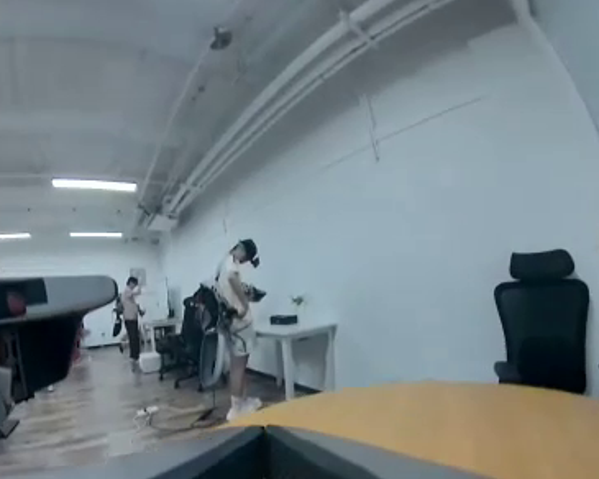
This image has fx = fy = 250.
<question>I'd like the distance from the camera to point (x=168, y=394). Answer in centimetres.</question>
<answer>Around 205.5 centimetres</answer>
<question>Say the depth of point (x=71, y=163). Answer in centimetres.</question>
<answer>Around 308.9 centimetres</answer>
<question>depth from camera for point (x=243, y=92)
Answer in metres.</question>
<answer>Around 2.997 metres</answer>
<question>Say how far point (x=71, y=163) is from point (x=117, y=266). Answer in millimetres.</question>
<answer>Around 2894 millimetres</answer>
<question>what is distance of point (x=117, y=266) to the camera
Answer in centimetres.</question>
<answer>Around 507.2 centimetres</answer>
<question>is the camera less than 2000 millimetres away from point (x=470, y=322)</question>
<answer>Yes</answer>
